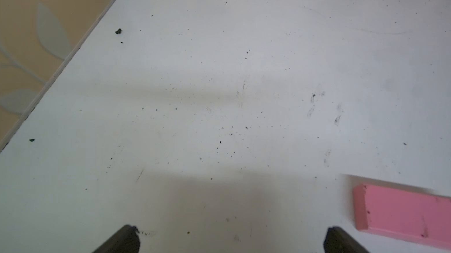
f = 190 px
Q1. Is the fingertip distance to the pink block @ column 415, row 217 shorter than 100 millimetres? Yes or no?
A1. No

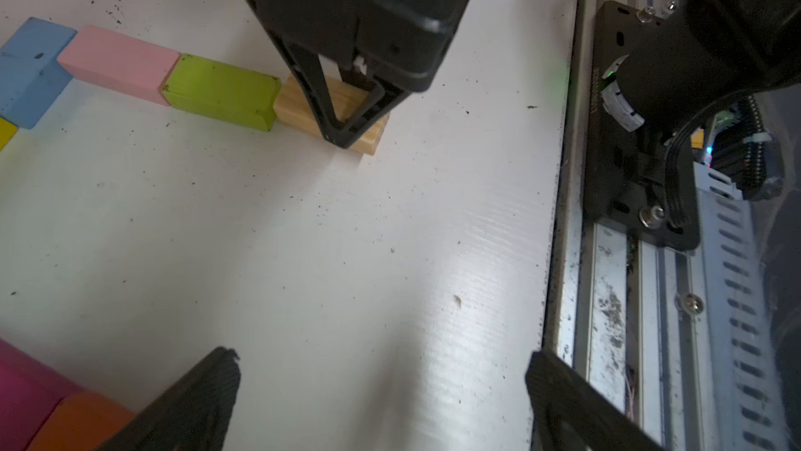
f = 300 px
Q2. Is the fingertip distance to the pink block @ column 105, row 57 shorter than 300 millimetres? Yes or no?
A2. Yes

